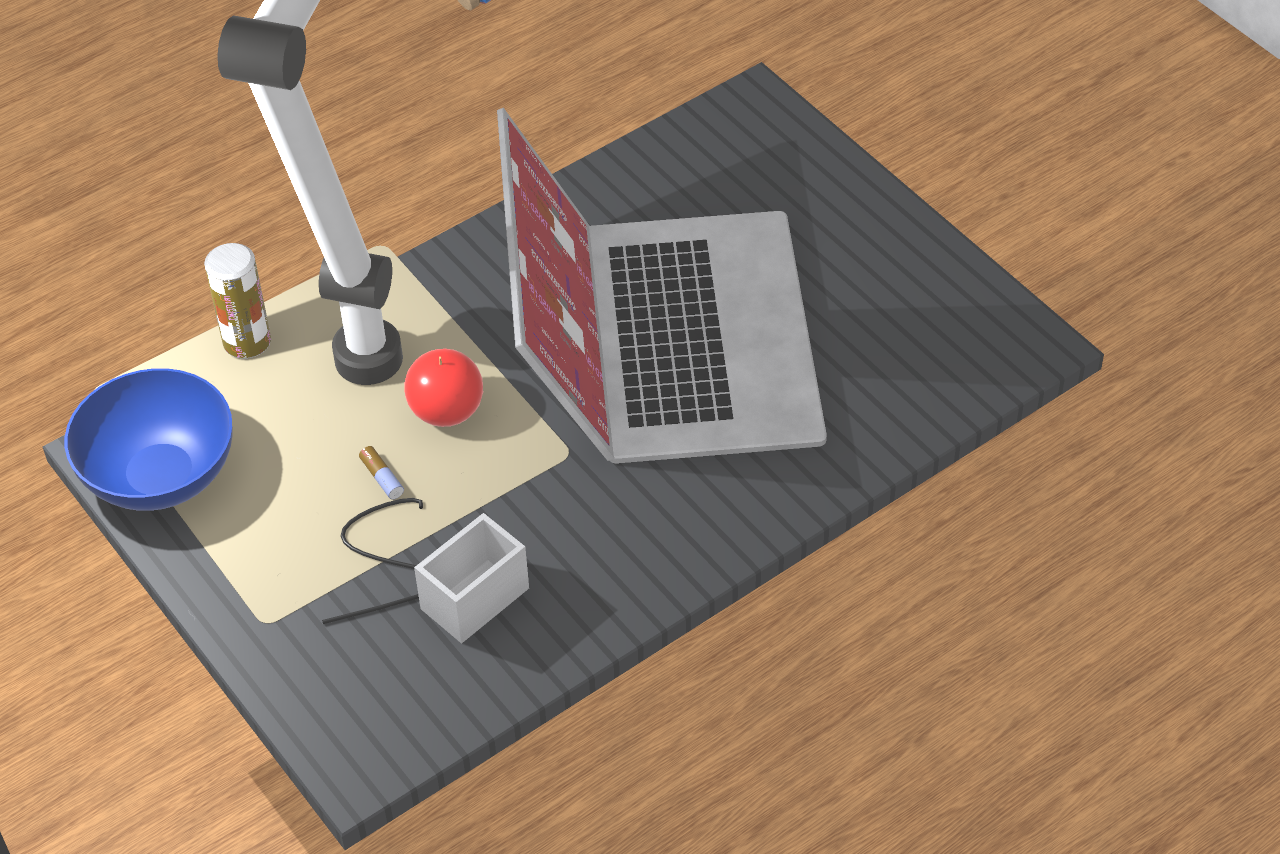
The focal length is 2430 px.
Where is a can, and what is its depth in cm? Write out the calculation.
Position in the image: (238, 300)
Endpoints: (214, 306), (262, 295)
Apparent size = √((262 - 214)² + (306 - 295)²) = 49 px
Physical size ≈ 5.2 cm
Depth = focal length × physical size / apparent size = 2430 × 5.2 / 49 = 257.9 cm
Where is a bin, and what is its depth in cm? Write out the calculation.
Position in the image: (472, 577)
Endpoints: (427, 613), (517, 540)
Apparent size = √((517 - 427)² + (613 - 540)²) = 116 px
Physical size ≈ 11.5 cm
Depth = focal length × physical size / apparent size = 2430 × 11.5 / 116 = 240.9 cm
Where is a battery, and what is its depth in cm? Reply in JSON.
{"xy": [381, 472], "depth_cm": 252.2}
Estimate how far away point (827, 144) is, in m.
2.845
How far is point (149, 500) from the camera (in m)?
2.452
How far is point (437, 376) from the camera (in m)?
2.530
